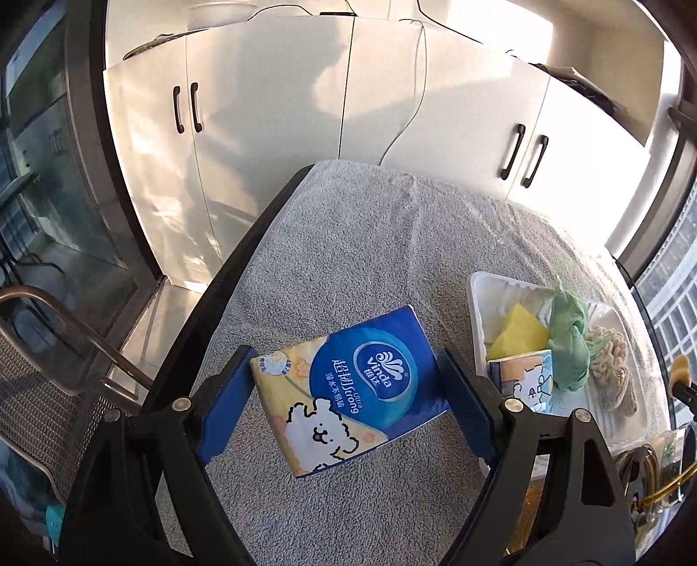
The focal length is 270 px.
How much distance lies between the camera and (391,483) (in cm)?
14.2

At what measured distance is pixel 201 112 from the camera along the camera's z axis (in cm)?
47.8

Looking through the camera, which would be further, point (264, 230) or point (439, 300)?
point (264, 230)

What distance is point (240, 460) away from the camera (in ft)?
0.463

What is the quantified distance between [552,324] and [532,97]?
44.1cm

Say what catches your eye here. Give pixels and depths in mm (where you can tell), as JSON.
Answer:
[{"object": "white tray", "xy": [477, 296]}, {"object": "yellow sponge", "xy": [519, 333], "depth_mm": 203}, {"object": "metal chair", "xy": [52, 415]}, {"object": "gold straw", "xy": [664, 493]}]

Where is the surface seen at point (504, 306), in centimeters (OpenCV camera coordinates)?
(17.0, 3.0, 25.1)

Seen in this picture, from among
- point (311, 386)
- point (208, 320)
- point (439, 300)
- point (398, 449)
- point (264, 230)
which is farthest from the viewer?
point (264, 230)

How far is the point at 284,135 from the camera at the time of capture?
50.9cm

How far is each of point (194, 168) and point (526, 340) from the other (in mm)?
781

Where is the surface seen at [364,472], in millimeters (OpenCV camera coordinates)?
(12, 128, 144)

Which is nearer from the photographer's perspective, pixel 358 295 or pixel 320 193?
pixel 358 295

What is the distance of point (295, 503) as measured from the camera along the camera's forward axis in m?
0.126

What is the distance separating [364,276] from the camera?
0.878 feet

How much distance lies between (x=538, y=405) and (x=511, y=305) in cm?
13.0

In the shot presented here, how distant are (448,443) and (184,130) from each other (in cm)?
77.8

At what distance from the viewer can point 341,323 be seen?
0.743 ft

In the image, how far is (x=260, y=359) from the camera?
0.100 metres
